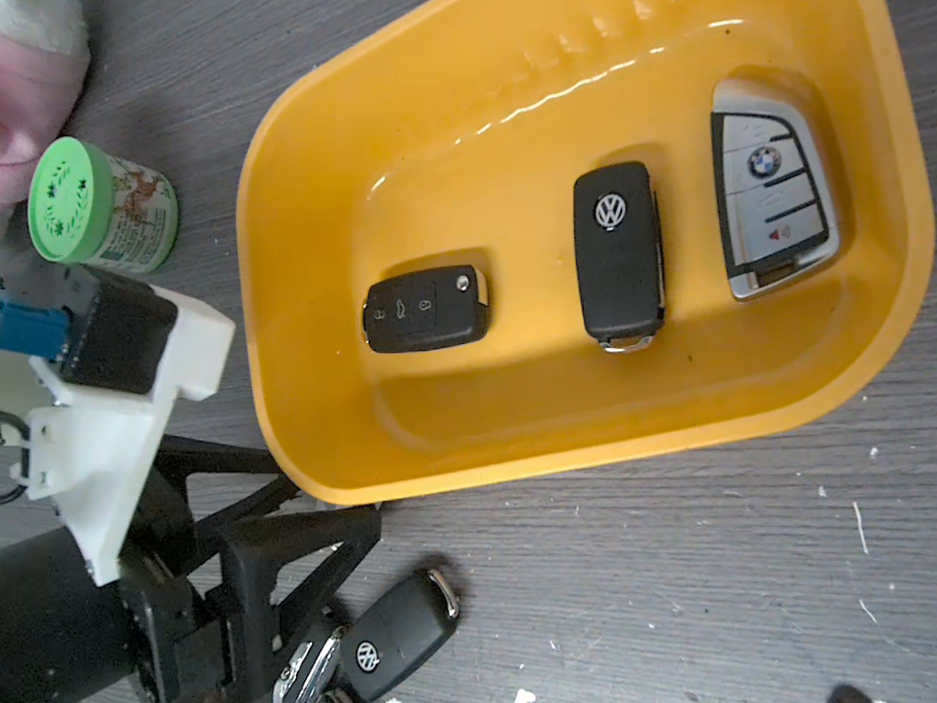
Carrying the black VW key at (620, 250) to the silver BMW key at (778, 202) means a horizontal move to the right in the frame.
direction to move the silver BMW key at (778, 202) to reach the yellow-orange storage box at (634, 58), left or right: left
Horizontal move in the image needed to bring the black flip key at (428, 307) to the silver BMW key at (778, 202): right.
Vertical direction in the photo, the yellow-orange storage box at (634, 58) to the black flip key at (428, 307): down.
